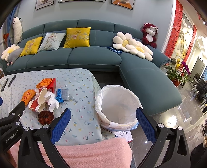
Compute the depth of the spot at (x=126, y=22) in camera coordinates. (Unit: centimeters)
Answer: I'd estimate 127.3 centimeters.
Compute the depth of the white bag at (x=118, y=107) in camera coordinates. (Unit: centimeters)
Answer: I'd estimate 56.8 centimeters.
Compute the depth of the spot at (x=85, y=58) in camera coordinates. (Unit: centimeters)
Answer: I'd estimate 92.9 centimeters.
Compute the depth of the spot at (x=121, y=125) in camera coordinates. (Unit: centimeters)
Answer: I'd estimate 31.0 centimeters.
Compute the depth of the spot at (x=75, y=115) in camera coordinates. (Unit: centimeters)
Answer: I'd estimate 33.9 centimeters.
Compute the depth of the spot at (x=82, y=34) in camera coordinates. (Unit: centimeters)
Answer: I'd estimate 105.9 centimeters.
